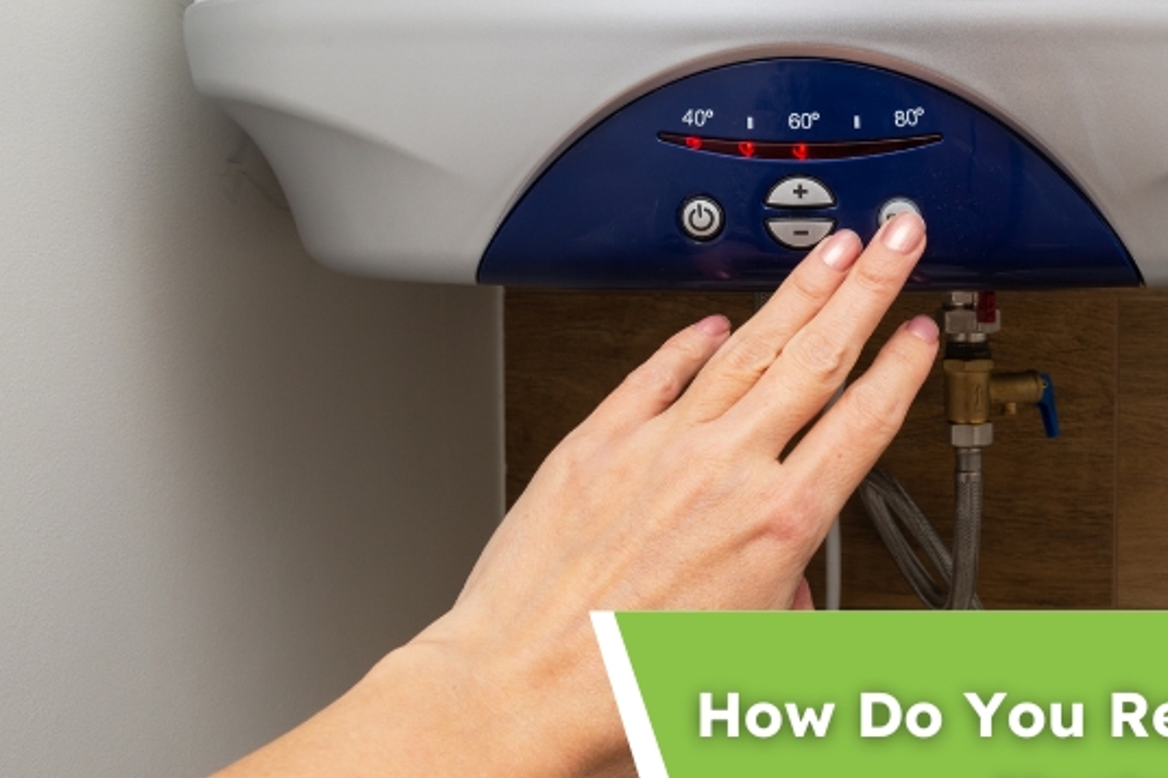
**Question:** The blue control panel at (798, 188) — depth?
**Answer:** It's roughly 75.5 centimetres from the lens.

